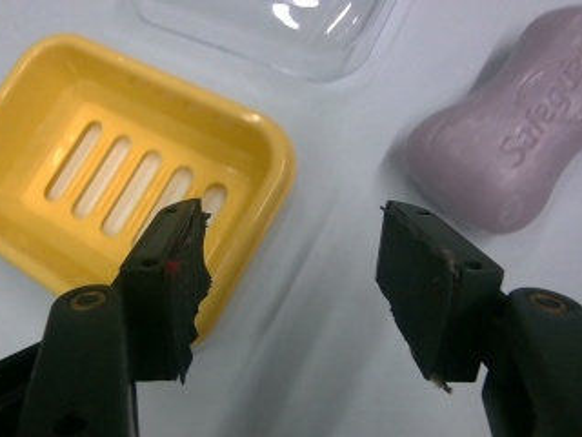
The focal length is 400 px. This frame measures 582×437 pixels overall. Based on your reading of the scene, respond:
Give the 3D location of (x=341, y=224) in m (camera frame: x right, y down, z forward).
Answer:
(0.020, 0.003, 0.165)

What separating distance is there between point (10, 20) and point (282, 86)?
0.167 meters

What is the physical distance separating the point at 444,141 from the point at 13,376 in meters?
0.137

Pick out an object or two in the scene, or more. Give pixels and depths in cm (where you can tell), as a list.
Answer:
- pink soap bar (535, 110): 13.8 cm
- yellow slotted soap dish (117, 172): 17.1 cm
- clear plastic lid (271, 28)

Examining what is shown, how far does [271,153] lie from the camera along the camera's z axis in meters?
0.139

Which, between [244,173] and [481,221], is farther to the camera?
[244,173]

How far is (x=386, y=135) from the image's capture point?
0.173 meters

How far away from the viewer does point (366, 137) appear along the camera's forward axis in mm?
174

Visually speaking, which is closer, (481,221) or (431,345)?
(431,345)

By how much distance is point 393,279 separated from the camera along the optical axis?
9.5cm

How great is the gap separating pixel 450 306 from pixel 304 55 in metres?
0.147

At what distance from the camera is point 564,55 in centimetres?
14.2

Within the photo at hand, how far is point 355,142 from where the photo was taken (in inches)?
6.84

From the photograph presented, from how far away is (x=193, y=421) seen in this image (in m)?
0.151

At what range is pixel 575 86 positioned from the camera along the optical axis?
0.455 feet

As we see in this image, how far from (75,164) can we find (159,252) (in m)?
0.126

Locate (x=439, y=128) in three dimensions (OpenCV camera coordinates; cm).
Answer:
(5.2, -3.2, 14.3)

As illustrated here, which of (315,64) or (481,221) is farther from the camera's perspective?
(315,64)
